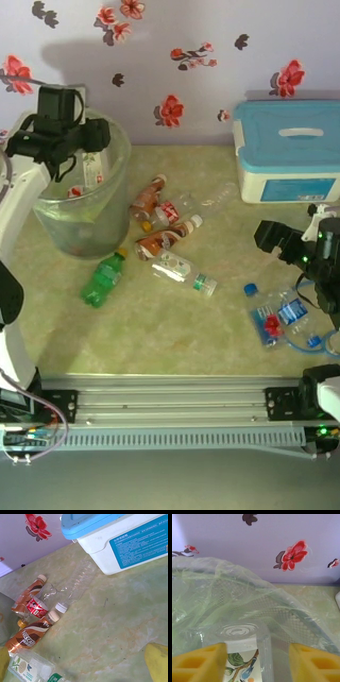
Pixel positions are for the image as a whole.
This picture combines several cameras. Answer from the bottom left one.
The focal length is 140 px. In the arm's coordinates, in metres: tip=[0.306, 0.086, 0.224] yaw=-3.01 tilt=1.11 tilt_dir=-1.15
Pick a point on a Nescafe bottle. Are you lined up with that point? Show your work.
Nescafe bottle: pixel (29, 636)
Where the gripper would land if lowered vertically: (136, 674)
Offset right in the picture ≈ -0.231 m
Offset up in the picture ≈ 0.097 m
Picture right, in the arm's axes = (cos(yaw), sin(yaw)) = (cos(-3.01), sin(-3.01)) = (-0.991, -0.131)
Picture up, in the arm's axes = (-sin(yaw), cos(yaw)) = (0.131, -0.991)
Move = offset right × picture right + offset up × picture up = -0.231 × (-0.991, -0.131) + 0.097 × (0.131, -0.991) = (0.242, -0.066) m
Goal = tip + move = (0.306, 0.086) + (0.242, -0.066) = (0.548, 0.020) m
Length of the move = √(0.242² + (-0.066)²) = 0.251 m
Lined up (within 0.02 m)? 0.251 ≥ 0.02, so no
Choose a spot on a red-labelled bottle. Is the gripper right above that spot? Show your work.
Red-labelled bottle: pixel (36, 607)
Where the gripper would land if lowered vertically: (136, 674)
Offset right in the picture ≈ -0.215 m
Offset up in the picture ≈ 0.176 m
Picture right, in the arm's axes = (cos(yaw), sin(yaw)) = (cos(-3.01), sin(-3.01)) = (-0.991, -0.131)
Picture up, in the arm's axes = (-sin(yaw), cos(yaw)) = (0.131, -0.991)
Move = offset right × picture right + offset up × picture up = -0.215 × (-0.991, -0.131) + 0.176 × (0.131, -0.991) = (0.236, -0.146) m
Goal = tip + move = (0.306, 0.086) + (0.236, -0.146) = (0.542, -0.060) m
Length of the move = √(0.236² + (-0.146)²) = 0.278 m
Lined up (within 0.02 m)? 0.278 ≥ 0.02, so no
